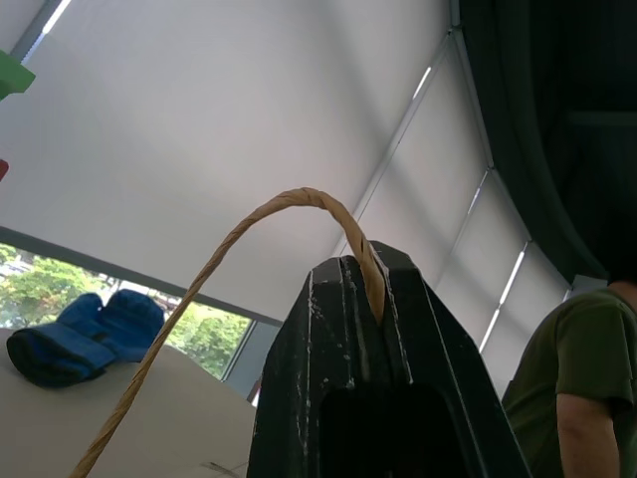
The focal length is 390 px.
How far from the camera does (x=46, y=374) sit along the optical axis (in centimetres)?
49.8

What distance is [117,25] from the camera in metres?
0.774

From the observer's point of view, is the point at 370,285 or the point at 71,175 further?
the point at 71,175

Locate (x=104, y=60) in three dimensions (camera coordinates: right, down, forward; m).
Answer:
(-0.421, -0.351, 0.772)

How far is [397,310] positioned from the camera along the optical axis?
0.218 ft

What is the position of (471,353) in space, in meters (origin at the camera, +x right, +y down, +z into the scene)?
(0.024, 0.018, 0.063)

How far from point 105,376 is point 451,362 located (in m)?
0.677

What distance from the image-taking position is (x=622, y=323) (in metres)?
0.857

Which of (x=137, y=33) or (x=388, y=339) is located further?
(x=137, y=33)

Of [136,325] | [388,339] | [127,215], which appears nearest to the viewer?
[388,339]

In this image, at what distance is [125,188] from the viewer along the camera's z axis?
88.4 centimetres

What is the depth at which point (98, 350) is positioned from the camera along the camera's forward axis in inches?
22.11

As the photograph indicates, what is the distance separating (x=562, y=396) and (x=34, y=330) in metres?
0.982

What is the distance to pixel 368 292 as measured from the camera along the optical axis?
7.3cm

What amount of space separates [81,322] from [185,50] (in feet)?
2.096

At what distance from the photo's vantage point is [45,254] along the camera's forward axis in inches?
30.56

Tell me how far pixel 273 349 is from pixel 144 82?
0.935 meters

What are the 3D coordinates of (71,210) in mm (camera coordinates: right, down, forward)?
(-501, -57, 797)

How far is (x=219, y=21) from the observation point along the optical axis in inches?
37.45

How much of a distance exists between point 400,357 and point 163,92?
3.192ft

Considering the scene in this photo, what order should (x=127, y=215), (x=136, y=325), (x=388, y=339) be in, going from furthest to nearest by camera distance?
(x=127, y=215), (x=136, y=325), (x=388, y=339)

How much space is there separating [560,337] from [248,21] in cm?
109.2
